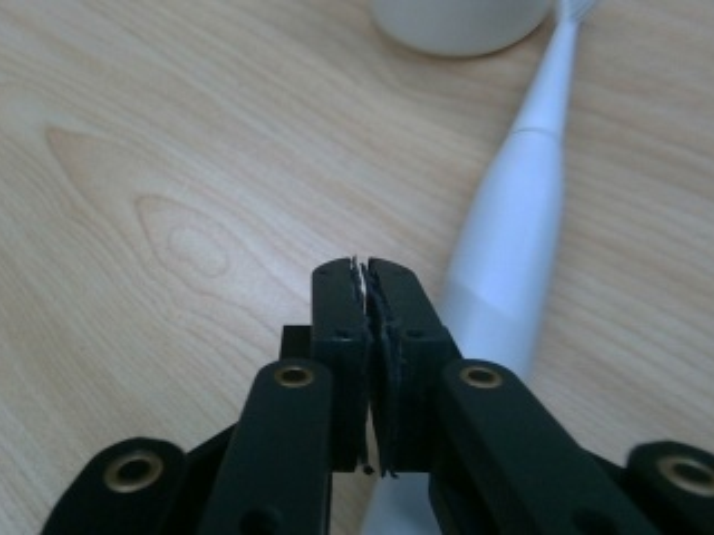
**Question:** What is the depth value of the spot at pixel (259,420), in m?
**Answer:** 0.060 m

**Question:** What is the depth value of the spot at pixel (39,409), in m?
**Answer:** 0.130 m

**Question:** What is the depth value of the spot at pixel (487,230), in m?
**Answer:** 0.128 m

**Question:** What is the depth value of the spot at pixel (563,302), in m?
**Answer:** 0.137 m

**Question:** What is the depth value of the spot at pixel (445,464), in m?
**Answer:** 0.072 m

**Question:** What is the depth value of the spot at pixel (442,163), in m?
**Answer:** 0.160 m

